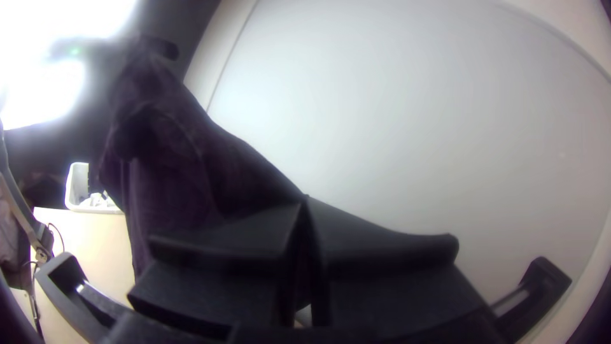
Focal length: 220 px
- Give me the depth of the point at (x=442, y=17).
- approx. 51.0 cm
- I'd like the distance from the camera to the point at (x=363, y=37).
- approx. 66.6 cm
- Work out how far the point at (x=400, y=126) is from the camera's viewpoint.
- approx. 56.8 cm
- From where this photo was taken, how far away is the point at (x=412, y=158)?
- approx. 53.7 cm
- The point at (x=321, y=23) vs the point at (x=462, y=186), which is nearer the lens?
- the point at (x=462, y=186)
